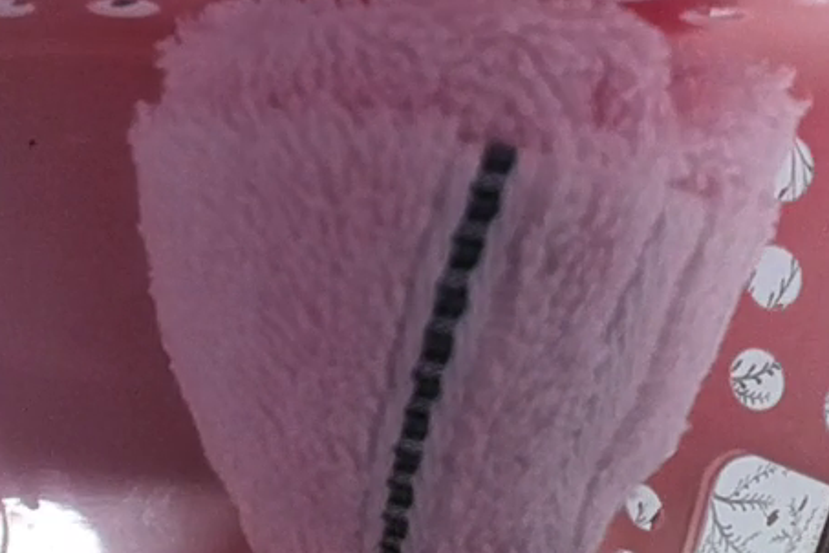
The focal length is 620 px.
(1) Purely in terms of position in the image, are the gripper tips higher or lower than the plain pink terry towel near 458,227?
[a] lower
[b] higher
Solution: a
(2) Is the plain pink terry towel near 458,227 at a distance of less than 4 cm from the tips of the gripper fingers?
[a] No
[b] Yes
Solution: a
